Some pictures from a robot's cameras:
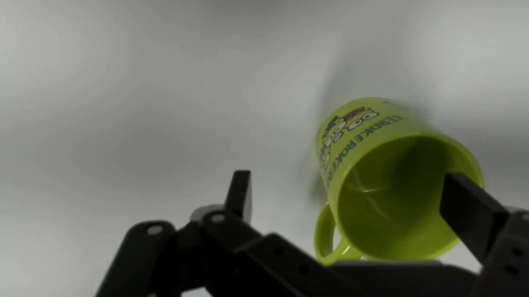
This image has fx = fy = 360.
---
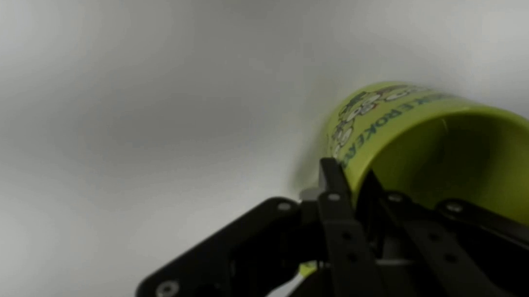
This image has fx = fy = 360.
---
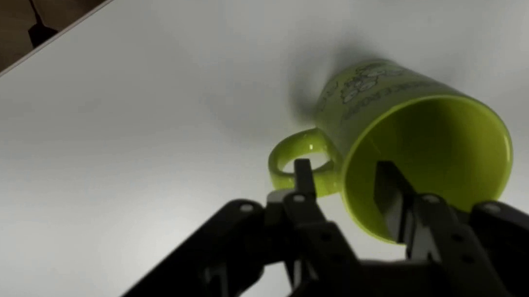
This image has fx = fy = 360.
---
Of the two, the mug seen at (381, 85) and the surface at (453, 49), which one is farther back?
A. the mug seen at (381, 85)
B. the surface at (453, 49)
B. the surface at (453, 49)
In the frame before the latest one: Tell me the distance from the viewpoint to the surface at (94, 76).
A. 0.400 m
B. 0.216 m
B. 0.216 m
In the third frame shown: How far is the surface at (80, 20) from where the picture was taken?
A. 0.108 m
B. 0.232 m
B. 0.232 m
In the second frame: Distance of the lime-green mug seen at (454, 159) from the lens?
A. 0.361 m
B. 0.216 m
B. 0.216 m
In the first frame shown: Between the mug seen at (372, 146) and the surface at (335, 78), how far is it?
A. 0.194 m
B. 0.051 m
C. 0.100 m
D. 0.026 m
C. 0.100 m
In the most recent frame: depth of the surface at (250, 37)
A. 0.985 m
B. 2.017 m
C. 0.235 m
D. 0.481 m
C. 0.235 m
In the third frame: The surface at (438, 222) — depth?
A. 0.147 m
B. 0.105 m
B. 0.105 m
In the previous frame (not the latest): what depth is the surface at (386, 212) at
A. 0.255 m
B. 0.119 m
B. 0.119 m
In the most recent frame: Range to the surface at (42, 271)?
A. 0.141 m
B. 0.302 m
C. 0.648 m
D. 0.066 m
B. 0.302 m
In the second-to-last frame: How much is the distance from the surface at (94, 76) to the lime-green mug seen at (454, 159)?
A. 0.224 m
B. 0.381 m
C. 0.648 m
A. 0.224 m
